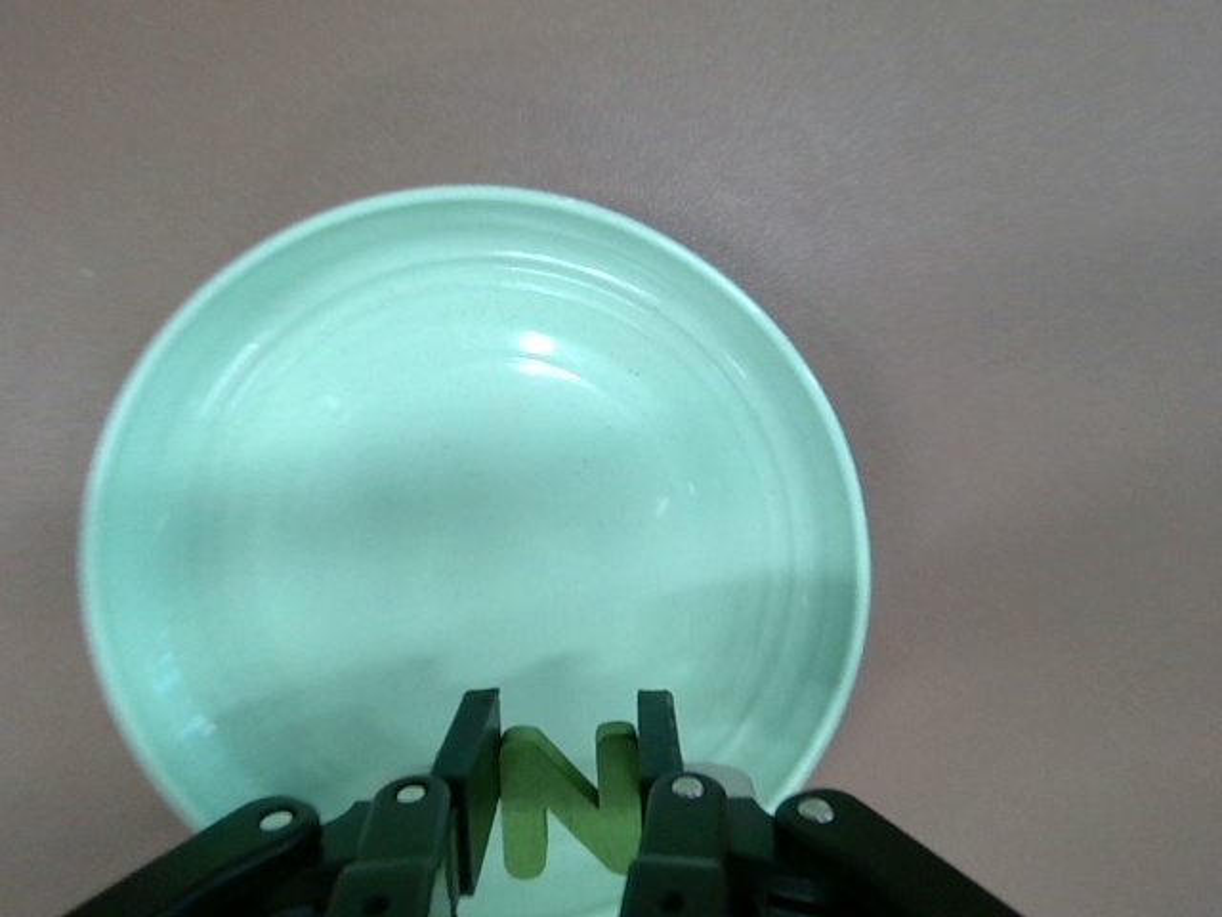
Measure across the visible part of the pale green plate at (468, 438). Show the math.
True size: about 19.1 cm
Opposite edges: (84, 514), (859, 486)
Apparent size = sqrt((859 - 84)^2 + (514 - 486)^2) = 776 px
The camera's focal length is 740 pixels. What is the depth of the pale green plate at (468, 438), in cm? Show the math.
Distance from the camera = focal length * true size / apparent size = 740 * 19.1 / 776 = 18.2 cm
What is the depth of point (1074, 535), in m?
0.215
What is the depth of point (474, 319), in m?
0.197
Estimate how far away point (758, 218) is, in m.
0.200
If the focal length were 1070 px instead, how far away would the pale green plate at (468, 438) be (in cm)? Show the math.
Distance from the camera = focal length * true size / apparent size = 1070 * 19.1 / 776 = 26.3 cm
